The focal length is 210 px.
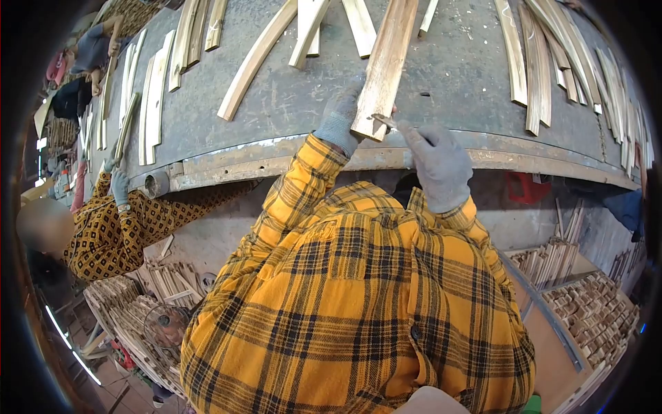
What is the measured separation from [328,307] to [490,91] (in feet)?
1.772

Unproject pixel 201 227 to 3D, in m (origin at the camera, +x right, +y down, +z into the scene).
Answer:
(-1.181, 0.099, 1.586)

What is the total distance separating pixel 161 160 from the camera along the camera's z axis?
0.518 metres

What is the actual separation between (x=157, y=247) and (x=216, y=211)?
121.9 cm

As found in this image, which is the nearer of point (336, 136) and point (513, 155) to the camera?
point (336, 136)

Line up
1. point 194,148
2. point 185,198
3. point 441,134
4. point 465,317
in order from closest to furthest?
point 465,317, point 441,134, point 194,148, point 185,198

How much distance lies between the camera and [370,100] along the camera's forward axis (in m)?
0.249

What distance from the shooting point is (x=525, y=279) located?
71.8cm

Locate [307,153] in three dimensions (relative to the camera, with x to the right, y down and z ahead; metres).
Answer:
(-0.038, -0.080, 0.262)

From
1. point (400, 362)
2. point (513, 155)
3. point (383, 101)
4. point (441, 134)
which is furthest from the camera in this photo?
point (513, 155)

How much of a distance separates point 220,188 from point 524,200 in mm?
1750

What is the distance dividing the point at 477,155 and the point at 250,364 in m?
0.519

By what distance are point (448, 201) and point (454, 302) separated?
140 mm

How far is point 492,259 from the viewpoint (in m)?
0.277

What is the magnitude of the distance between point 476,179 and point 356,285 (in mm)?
1368

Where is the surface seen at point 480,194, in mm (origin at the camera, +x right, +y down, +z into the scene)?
(946, -143, 1160)

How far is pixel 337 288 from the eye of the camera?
0.159 m

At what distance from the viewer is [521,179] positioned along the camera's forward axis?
82.4 centimetres

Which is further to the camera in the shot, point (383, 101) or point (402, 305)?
point (383, 101)

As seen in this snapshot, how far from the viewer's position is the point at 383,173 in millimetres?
1266

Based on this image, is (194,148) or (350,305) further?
(194,148)

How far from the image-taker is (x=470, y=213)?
26.2 centimetres

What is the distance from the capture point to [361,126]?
25.7 centimetres
